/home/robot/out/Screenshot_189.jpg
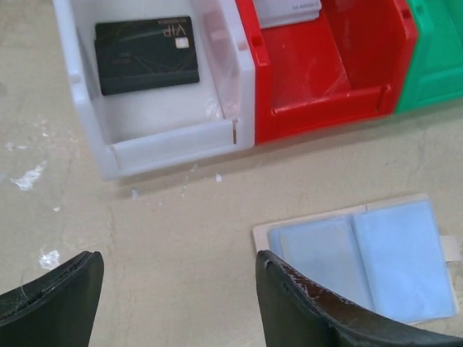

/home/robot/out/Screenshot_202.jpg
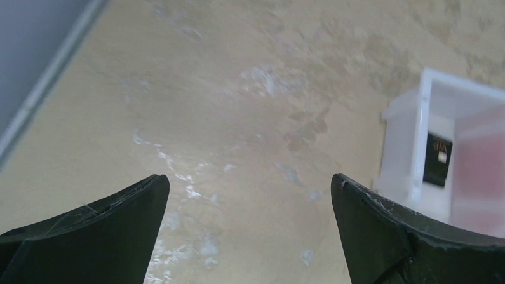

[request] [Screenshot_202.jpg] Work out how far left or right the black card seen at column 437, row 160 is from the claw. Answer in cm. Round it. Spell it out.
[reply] Right by twenty-three centimetres.
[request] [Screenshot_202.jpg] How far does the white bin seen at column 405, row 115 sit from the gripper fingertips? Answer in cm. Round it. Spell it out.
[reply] Twenty-three centimetres.
